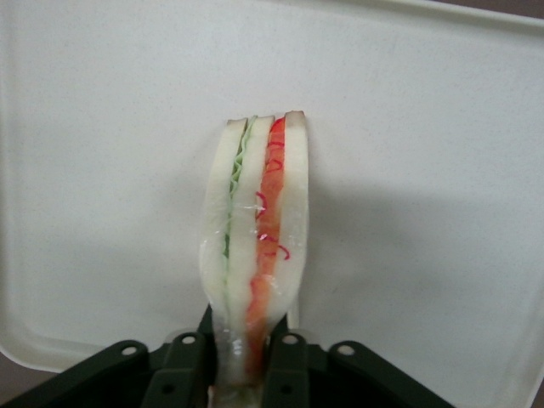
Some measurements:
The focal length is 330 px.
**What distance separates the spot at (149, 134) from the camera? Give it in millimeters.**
198 mm

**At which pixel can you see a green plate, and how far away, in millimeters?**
No green plate in view, so I can't say.

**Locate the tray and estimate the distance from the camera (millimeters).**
(443, 170), 196 mm

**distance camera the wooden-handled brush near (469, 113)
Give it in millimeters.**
I can't find the wooden-handled brush in this picture.

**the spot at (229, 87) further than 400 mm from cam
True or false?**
false

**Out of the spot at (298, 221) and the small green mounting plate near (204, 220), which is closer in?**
I can't spot any small green mounting plate.

